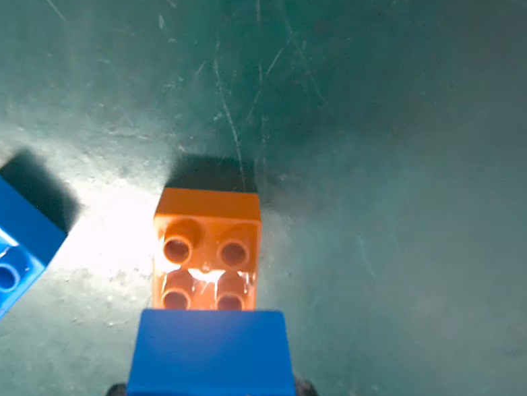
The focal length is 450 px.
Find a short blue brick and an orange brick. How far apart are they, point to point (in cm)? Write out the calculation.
Short blue brick: pixel (212, 382), depth ≈ 8.5 cm
Orange brick: pixel (208, 224), depth ≈ 12.9 cm
Difference across the image ≈ 2.1 cm
Depth difference = 12.9 − 8.5 = 4.4 cm
Total distance = √(difference across the image² + depth difference²) = √(2.1² + 4.4²) = 4.9 cm
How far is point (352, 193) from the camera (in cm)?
14.9
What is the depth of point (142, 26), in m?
0.139
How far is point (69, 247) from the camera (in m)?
0.161
